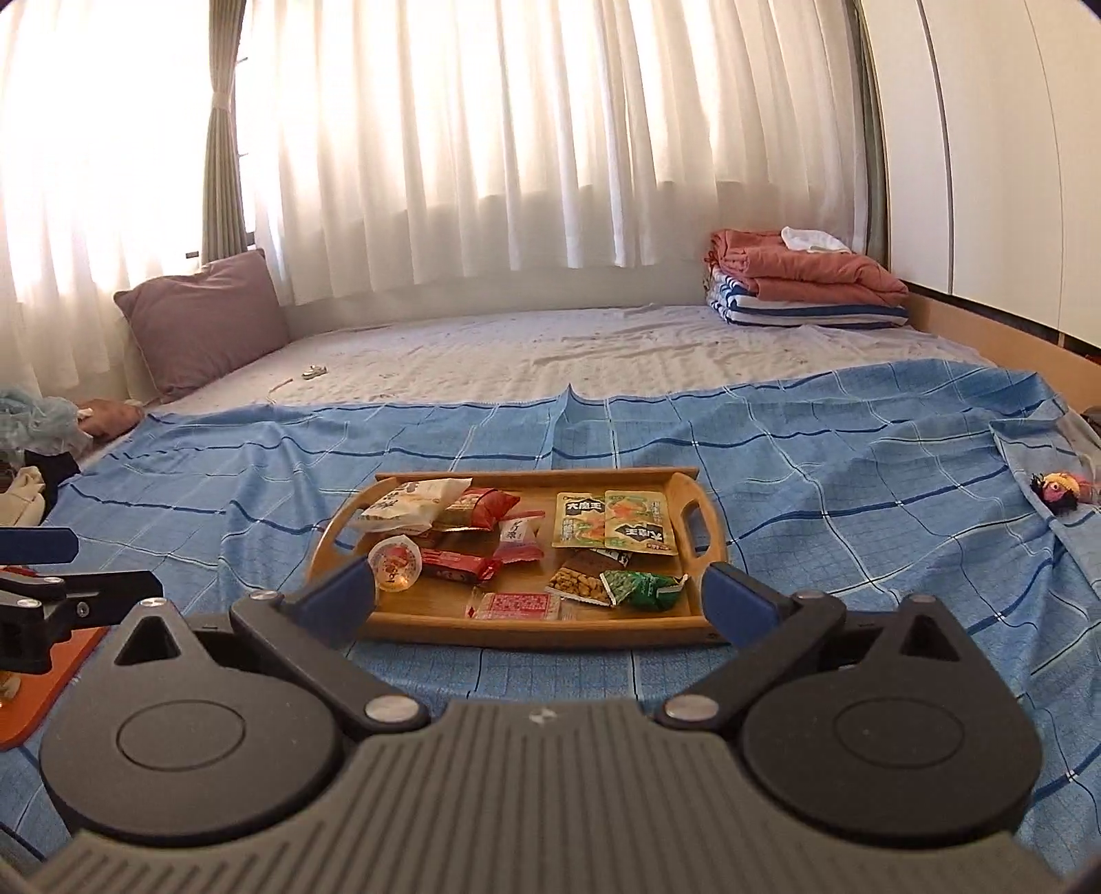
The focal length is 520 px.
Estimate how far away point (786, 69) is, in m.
1.254
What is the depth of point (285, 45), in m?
1.314
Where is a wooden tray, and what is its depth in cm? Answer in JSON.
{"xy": [430, 613], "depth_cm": 39.1}
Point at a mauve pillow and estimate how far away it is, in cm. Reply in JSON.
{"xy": [204, 324], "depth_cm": 131.6}
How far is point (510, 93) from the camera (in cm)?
137.2
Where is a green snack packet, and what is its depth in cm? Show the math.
Pixel: (628, 588)
Opposite edges: (603, 587), (680, 593)
Span in pixels = √((680 − 603)² + (593 − 587)²) = 77 px
Actual span ≈ 6.0 cm
Depth = focal length × actual span / span in pixels = 520 × 6.0 / 77 = 40.5 cm
